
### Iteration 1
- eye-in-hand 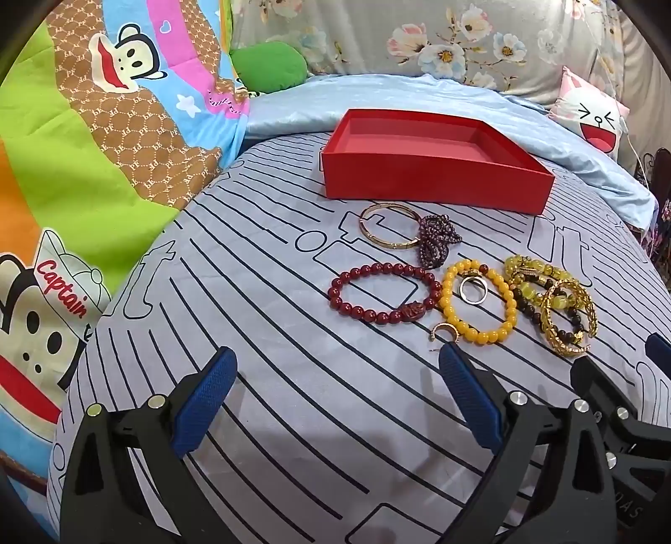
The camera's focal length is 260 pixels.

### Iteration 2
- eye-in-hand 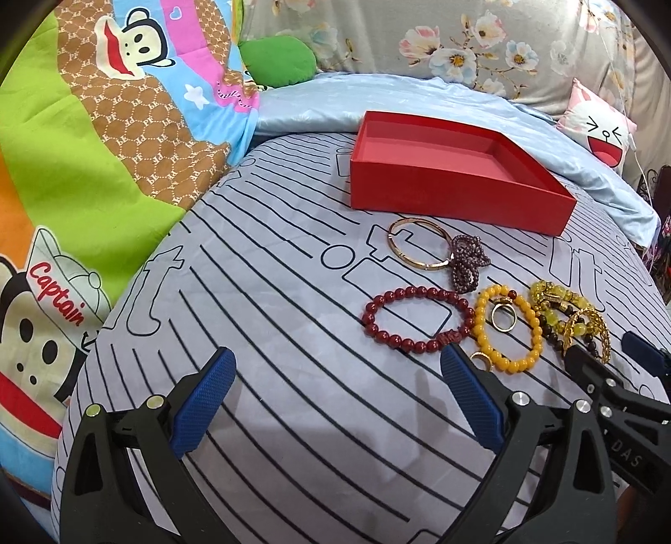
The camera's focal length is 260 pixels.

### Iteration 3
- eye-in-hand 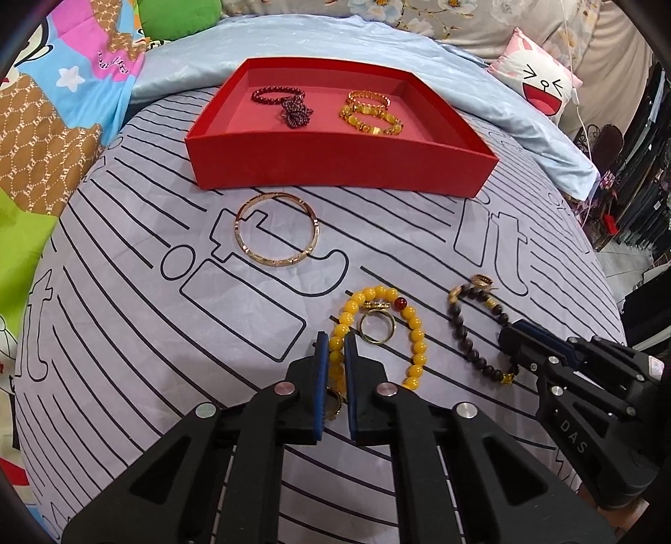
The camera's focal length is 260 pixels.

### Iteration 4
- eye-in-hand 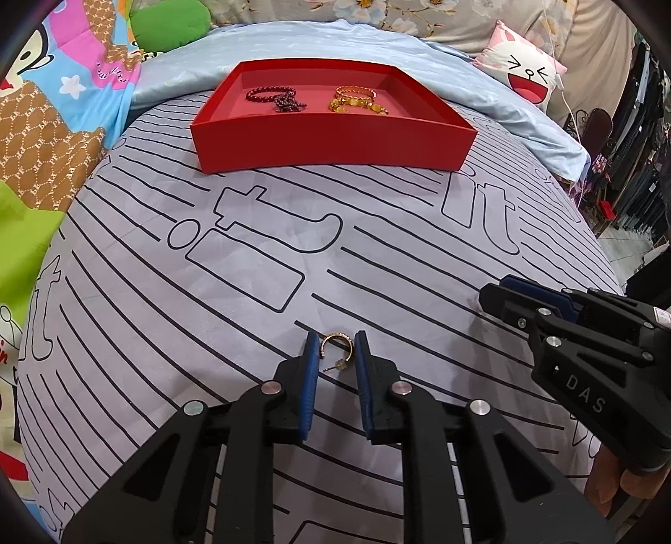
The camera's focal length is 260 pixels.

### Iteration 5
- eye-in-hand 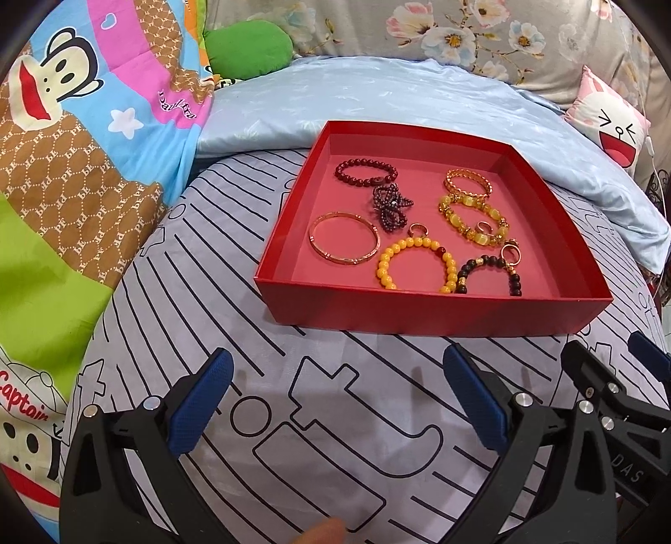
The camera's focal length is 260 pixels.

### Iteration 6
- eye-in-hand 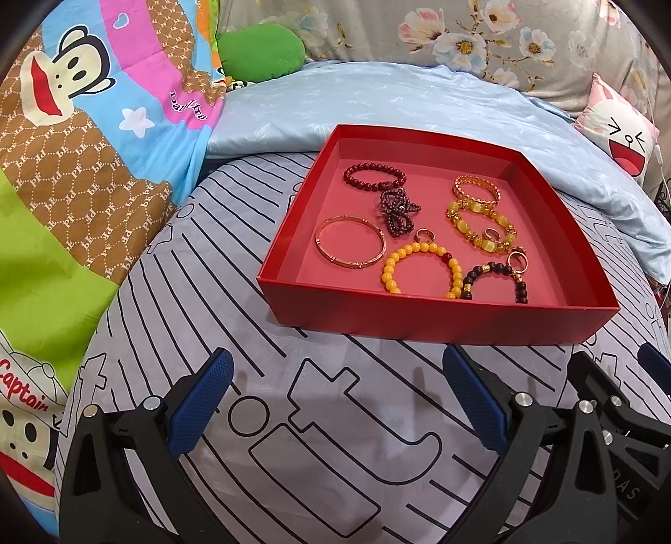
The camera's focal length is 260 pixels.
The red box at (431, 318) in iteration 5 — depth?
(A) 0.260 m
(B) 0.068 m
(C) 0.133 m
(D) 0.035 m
(C)
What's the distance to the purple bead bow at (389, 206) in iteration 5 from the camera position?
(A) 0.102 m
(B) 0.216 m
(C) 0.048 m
(B)
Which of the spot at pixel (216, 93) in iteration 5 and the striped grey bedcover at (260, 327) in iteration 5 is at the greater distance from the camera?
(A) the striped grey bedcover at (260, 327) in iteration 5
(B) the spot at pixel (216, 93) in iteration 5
(B)
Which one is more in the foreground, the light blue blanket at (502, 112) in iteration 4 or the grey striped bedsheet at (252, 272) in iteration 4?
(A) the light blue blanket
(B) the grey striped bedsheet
(B)
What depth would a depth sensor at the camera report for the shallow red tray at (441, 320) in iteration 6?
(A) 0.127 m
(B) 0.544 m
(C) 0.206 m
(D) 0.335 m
(A)
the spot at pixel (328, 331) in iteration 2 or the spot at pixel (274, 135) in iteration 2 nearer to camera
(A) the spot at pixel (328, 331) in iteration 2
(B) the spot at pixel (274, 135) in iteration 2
(A)
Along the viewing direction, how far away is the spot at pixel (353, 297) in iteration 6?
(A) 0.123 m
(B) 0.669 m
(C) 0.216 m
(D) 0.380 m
(A)
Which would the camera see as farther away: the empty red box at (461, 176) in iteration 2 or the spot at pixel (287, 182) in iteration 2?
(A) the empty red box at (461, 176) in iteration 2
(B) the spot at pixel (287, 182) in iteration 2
(B)
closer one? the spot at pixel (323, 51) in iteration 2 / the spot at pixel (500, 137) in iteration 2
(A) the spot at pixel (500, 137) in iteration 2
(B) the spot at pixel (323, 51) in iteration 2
(A)
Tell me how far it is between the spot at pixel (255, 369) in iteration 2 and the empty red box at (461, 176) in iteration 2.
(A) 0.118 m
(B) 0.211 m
(B)
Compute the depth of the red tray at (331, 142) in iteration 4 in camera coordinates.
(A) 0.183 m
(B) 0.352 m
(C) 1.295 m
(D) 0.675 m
(A)
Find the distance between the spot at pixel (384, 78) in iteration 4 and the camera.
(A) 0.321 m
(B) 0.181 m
(A)
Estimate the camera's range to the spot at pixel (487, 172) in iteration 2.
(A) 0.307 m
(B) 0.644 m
(A)
